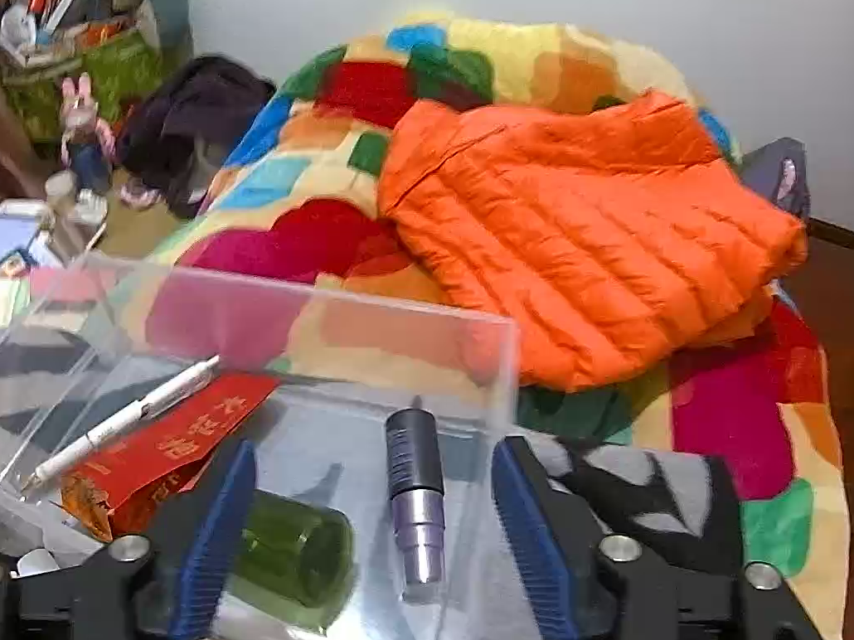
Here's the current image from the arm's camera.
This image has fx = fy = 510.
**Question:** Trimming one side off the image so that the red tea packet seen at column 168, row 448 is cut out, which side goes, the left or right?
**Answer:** Left

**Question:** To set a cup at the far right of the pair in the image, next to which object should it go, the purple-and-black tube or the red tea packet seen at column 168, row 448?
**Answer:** The purple-and-black tube

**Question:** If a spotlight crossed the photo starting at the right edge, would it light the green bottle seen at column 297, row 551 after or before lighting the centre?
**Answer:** After

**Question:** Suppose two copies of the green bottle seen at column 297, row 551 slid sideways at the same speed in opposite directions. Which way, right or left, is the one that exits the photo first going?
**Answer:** Left

